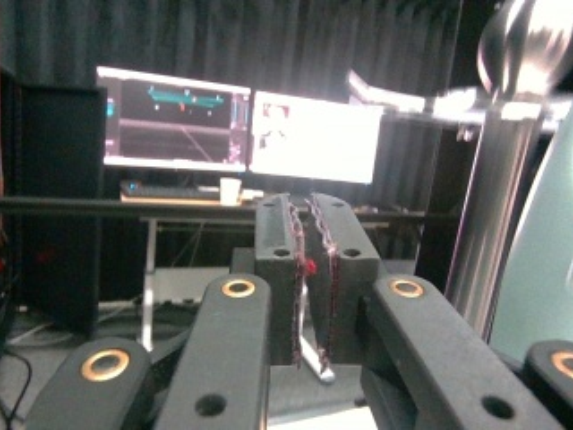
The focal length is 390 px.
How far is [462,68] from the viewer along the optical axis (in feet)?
4.822

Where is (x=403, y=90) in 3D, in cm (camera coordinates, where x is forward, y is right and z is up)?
(239.3, 70.6, 75.4)

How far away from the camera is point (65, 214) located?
909 mm

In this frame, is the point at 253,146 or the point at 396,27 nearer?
the point at 253,146

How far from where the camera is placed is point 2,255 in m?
1.559

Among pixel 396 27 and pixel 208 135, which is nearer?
pixel 208 135

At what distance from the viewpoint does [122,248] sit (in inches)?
74.55

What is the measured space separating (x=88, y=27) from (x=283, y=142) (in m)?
0.992

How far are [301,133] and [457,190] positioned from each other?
25.69 inches

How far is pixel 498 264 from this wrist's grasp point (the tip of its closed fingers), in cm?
8.5

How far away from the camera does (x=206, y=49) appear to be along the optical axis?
186.3cm

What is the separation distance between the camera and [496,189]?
14.6 cm

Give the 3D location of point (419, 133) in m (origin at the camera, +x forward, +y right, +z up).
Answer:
(2.498, 0.836, 0.513)

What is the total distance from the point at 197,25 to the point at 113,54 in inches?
16.48

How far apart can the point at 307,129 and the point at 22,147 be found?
1.214 m

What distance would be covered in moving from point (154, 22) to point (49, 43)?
0.463 metres

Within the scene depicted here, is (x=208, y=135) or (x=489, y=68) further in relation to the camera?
(x=208, y=135)

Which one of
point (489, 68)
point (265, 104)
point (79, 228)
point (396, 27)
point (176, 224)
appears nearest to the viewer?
point (489, 68)

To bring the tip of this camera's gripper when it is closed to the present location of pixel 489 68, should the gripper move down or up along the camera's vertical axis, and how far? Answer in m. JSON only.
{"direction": "up", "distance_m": 0.059}

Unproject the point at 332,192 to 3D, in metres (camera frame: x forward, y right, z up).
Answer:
(1.972, 0.226, 0.112)

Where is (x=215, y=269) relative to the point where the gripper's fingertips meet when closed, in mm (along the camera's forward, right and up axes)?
(1594, -319, -236)

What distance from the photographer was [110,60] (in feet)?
5.543

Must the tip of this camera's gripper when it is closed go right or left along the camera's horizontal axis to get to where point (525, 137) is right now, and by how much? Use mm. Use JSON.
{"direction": "right", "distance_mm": 80}

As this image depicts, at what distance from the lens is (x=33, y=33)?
1.546m

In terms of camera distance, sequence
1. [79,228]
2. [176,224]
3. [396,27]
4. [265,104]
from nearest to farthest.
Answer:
[79,228], [265,104], [176,224], [396,27]

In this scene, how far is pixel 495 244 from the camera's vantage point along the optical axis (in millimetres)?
149

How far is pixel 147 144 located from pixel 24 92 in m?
0.617
